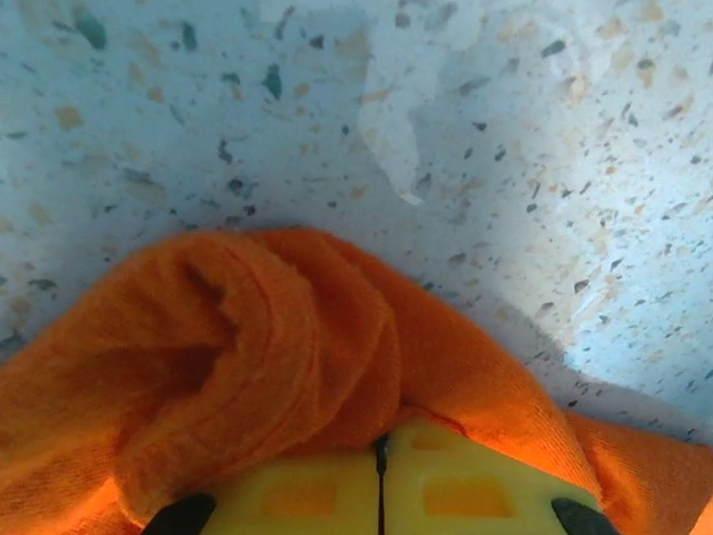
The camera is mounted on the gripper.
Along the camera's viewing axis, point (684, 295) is 10 cm out.
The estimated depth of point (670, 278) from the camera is 9 cm.
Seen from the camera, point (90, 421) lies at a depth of 7 cm.
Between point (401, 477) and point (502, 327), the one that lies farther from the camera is point (502, 327).
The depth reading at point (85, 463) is 7 cm.
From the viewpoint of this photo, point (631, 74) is 6 cm away.
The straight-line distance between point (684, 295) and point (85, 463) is 11 cm.
